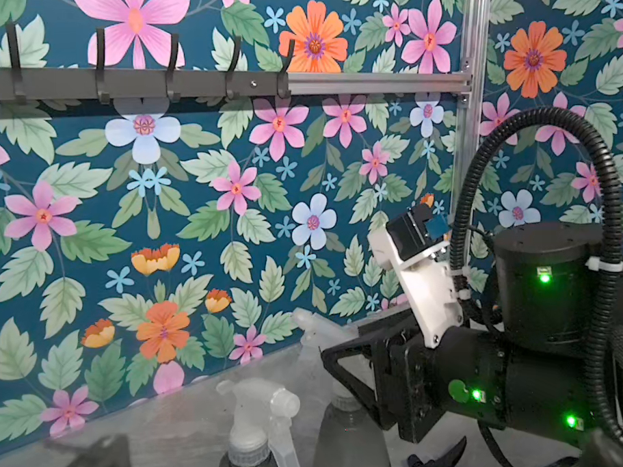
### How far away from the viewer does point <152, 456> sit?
Approx. 56.9 centimeters

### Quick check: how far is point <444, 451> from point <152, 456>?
Approx. 34.1 centimeters

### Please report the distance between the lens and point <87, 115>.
Approx. 56.0 centimeters

